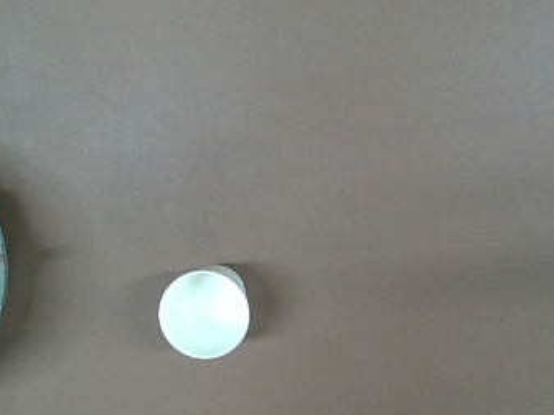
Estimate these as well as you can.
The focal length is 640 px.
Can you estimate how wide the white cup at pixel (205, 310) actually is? 7.6 cm
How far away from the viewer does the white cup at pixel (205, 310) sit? 54.9 cm
